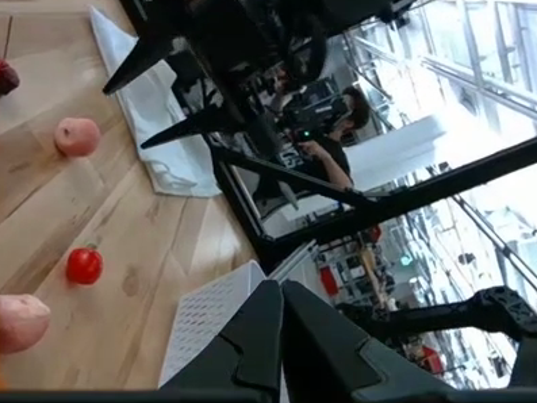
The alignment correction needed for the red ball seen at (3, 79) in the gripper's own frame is 17.9 centimeters left and 4.9 centimeters up.
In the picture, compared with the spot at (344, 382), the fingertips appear higher.
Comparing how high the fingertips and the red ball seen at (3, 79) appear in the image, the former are lower.
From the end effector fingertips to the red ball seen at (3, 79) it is 28.7 centimeters.
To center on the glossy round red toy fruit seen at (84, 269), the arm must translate left.
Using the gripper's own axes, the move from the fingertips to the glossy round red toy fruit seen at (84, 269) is 12.3 centimeters left, 7.5 centimeters down and 17.6 centimeters forward.
